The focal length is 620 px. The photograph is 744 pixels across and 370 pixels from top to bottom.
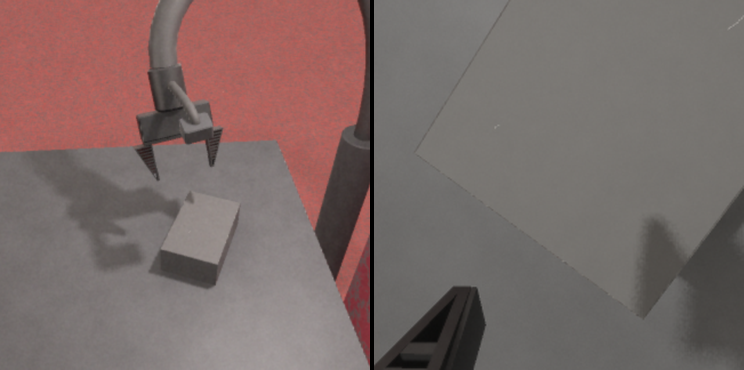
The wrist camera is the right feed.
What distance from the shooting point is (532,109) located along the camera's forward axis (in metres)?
0.193

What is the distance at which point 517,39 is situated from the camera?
18.8 centimetres

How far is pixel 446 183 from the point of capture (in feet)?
0.864

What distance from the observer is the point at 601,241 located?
0.197 m

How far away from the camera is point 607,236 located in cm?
19.7

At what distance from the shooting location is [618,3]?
17.8 cm

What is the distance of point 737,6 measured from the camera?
16.9 cm

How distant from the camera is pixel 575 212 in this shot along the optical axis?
0.197 metres

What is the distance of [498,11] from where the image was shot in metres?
0.240
